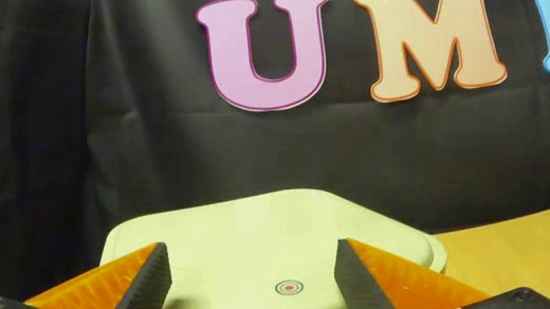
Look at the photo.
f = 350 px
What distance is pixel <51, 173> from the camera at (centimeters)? 62.6cm
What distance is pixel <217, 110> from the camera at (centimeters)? 71.0cm
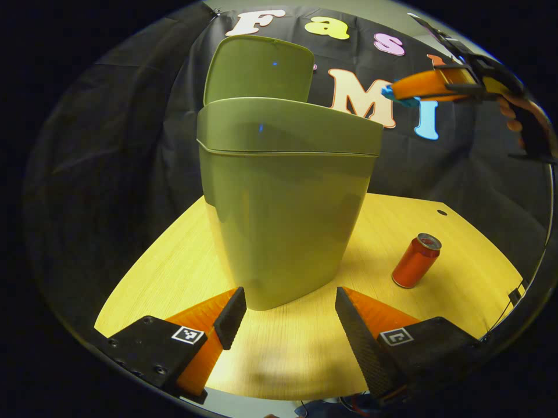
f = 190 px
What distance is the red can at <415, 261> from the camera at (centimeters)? 22.6cm
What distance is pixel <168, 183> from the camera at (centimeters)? 76.0cm
